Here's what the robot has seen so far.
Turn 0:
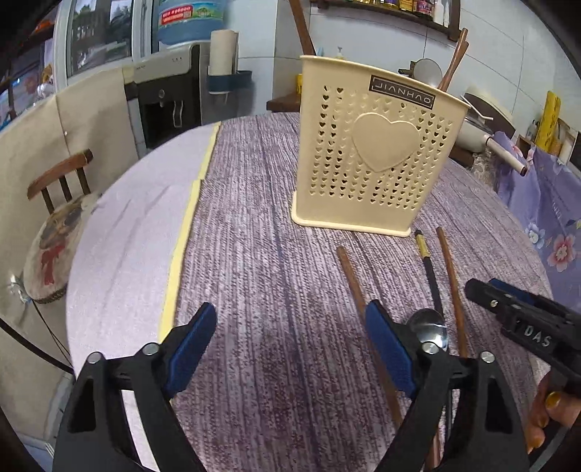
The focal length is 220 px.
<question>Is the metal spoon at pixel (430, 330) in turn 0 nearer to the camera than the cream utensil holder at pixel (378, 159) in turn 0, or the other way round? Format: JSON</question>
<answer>{"result": "metal spoon"}</answer>
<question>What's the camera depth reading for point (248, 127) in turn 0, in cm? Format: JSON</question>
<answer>{"result_cm": 41.2}</answer>
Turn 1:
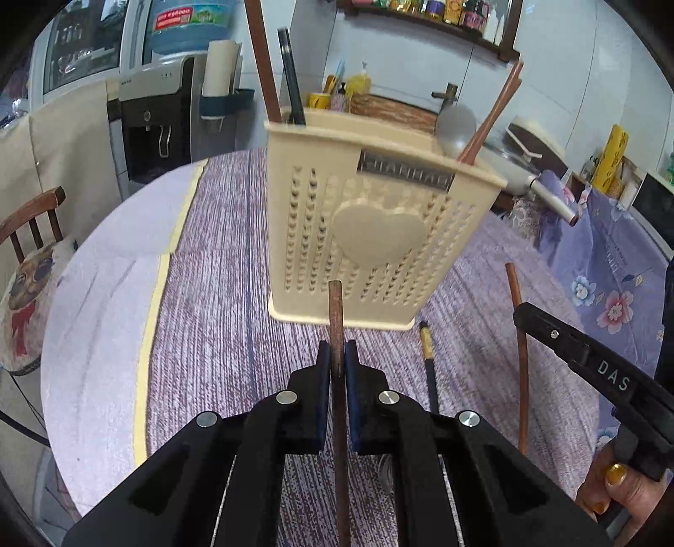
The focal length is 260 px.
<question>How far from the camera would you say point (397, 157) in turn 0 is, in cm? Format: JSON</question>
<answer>{"result_cm": 15.4}</answer>
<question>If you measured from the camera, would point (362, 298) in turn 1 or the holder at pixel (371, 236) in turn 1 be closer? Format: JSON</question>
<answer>{"result": "holder at pixel (371, 236) in turn 1"}</answer>
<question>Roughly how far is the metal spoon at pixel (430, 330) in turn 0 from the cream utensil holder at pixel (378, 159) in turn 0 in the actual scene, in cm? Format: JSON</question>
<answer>{"result_cm": 13.4}</answer>
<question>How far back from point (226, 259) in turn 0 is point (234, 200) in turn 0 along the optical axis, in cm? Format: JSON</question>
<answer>{"result_cm": 5.7}</answer>
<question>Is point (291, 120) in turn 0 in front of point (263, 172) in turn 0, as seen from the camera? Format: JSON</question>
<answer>{"result": false}</answer>
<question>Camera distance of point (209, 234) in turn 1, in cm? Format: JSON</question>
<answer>{"result_cm": 26.7}</answer>
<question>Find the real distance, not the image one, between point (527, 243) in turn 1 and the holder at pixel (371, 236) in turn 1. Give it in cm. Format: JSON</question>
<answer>{"result_cm": 47.4}</answer>
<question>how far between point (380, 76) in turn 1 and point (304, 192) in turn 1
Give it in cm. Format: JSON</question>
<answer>{"result_cm": 108.3}</answer>
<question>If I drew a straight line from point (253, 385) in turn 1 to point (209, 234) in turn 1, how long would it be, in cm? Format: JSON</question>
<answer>{"result_cm": 18.5}</answer>
